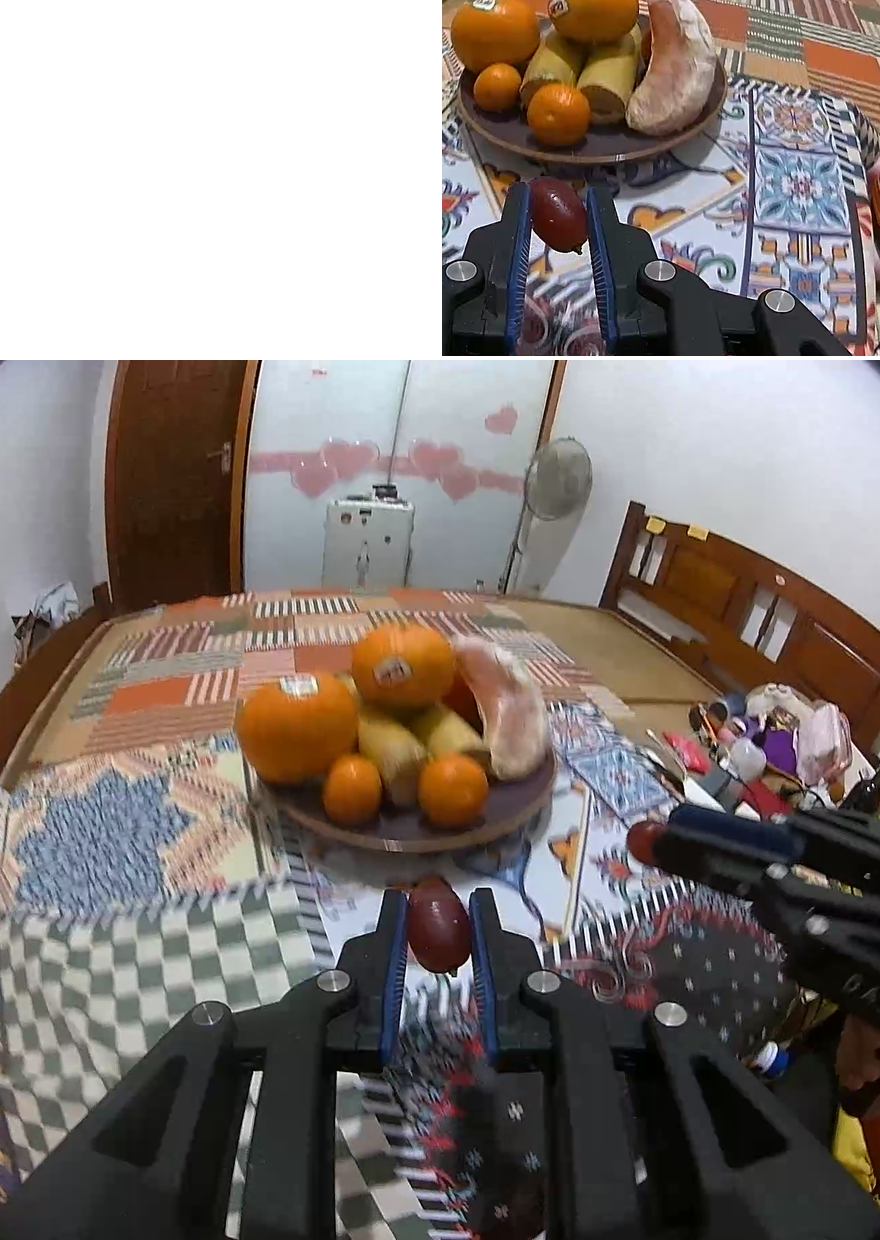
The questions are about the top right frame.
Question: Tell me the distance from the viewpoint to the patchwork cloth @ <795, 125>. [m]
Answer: about 0.29 metres

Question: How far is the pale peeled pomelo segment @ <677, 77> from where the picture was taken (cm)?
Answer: about 24 centimetres

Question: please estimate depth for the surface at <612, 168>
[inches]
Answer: about 10 inches

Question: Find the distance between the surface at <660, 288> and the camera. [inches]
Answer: about 3 inches

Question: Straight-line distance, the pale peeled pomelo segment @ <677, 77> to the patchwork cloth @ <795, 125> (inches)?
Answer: about 4 inches

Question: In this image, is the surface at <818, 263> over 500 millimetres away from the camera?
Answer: no

